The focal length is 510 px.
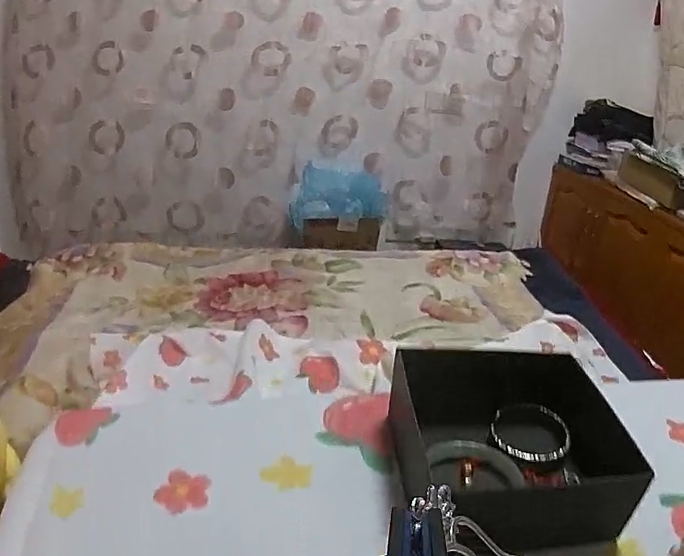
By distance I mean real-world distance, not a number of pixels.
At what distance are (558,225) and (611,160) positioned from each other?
0.429 m

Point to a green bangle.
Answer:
(459, 452)

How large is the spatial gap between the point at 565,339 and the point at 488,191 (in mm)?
1312

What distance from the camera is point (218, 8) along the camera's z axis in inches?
69.00

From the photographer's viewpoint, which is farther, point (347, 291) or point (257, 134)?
point (257, 134)

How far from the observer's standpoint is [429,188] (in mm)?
2157

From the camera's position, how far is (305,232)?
6.359 feet

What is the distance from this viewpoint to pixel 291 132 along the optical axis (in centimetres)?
200.8

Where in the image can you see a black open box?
(614, 504)

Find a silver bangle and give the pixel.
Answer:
[529, 437]

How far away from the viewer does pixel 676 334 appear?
56.24 inches

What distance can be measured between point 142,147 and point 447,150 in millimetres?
1256

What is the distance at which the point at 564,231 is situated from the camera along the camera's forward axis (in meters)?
2.153

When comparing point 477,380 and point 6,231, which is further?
point 6,231

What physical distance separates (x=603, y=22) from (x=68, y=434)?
2.504 metres

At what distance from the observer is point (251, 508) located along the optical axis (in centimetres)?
26.3

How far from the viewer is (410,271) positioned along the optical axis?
1338mm

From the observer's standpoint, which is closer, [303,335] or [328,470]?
[328,470]

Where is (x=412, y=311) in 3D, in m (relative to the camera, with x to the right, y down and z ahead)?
(0.162, 0.077, 1.153)

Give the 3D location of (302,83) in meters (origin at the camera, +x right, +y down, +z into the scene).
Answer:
(-0.176, -0.792, 1.938)
